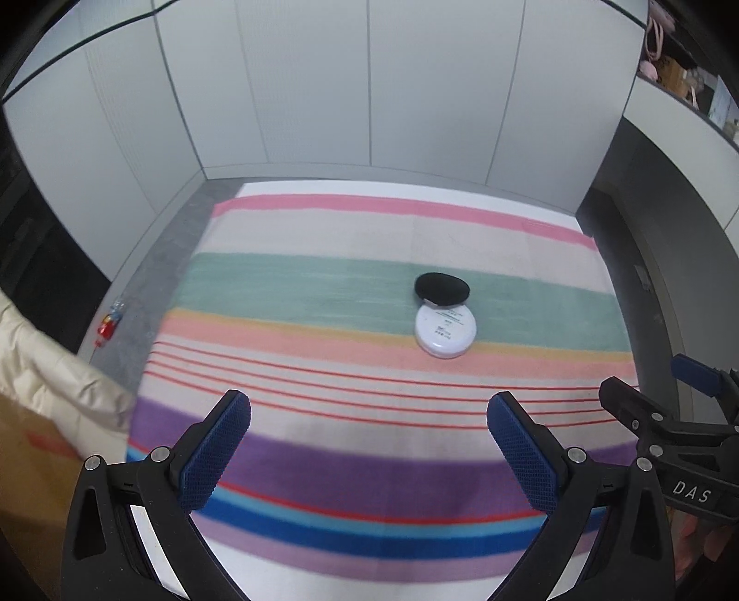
Query: xyz of the black round puff relative to the camera, in millimeters, axes x forward, y left, z up.
Result: (260, -70, 21)
